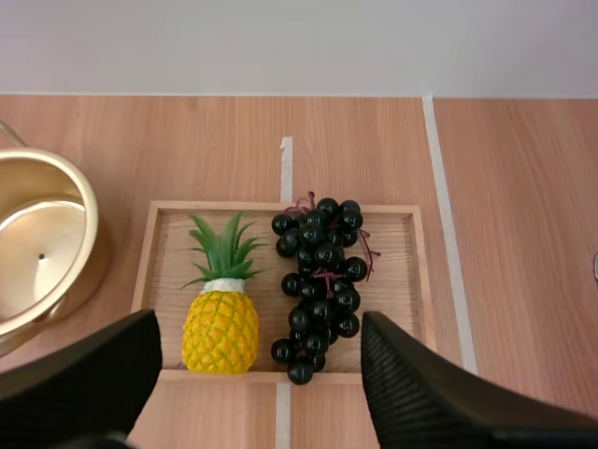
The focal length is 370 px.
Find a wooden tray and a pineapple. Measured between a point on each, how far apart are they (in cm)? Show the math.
Wooden tray: at (397, 289), depth ≈ 33.5 cm
Pineapple: at (219, 343), depth ≈ 26.3 cm
Offset in the image plane ≈ 15.0 cm
Depth offset = 33.5 - 26.3 = 7.2 cm
Distance = √(offset in the image plane² + depth offset²) = √(15.0² + 7.2²) = 16.6 cm
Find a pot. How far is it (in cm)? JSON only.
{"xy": [54, 248], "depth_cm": 35.0}
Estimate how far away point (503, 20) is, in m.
0.33
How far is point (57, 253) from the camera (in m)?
0.35
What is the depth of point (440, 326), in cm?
33.1
